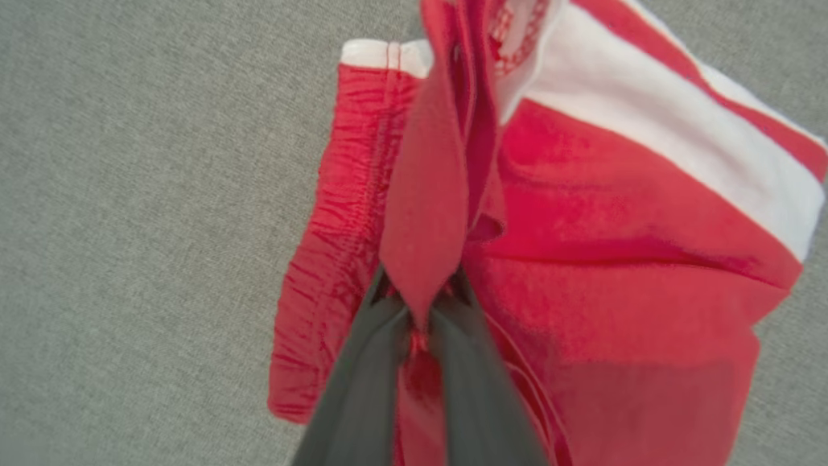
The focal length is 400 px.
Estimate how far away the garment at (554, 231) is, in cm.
15.0
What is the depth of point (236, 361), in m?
0.157
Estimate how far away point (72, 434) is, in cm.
17.0
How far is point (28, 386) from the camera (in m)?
0.168
